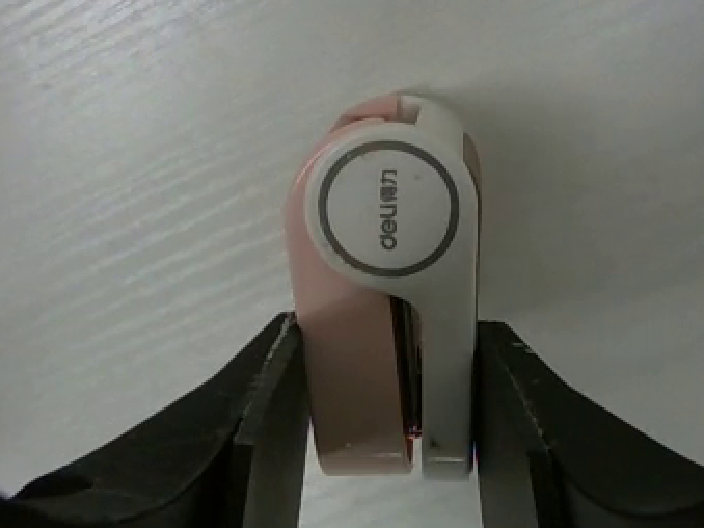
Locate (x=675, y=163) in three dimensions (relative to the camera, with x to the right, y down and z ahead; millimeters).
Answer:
(58, -18, 144)

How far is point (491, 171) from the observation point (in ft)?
0.488

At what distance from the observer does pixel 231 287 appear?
0.534ft

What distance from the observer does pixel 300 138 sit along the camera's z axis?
0.151 m

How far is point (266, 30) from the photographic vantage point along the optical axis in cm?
14.5

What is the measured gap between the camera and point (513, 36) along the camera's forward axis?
0.140 meters

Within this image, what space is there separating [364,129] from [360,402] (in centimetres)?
4.6

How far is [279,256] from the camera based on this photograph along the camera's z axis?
0.159m

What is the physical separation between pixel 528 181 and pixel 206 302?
0.220 ft

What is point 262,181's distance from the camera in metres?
0.154

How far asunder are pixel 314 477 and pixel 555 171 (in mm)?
81

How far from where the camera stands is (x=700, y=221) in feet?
0.483

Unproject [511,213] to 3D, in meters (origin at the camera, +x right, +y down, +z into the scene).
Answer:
(0.030, -0.010, 0.151)

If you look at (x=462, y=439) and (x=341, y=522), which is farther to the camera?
(x=341, y=522)

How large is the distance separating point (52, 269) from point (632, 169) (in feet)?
0.373

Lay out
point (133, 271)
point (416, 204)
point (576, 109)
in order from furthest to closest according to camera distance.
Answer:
point (133, 271) → point (576, 109) → point (416, 204)

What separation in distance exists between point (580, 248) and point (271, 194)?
59mm

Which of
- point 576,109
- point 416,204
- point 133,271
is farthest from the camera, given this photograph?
point 133,271

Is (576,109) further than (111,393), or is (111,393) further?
(111,393)

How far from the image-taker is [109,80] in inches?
5.95

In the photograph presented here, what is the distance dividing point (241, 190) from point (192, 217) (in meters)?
0.011

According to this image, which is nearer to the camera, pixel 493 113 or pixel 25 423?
pixel 493 113

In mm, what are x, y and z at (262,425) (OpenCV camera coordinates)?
(-10, 19, 99)
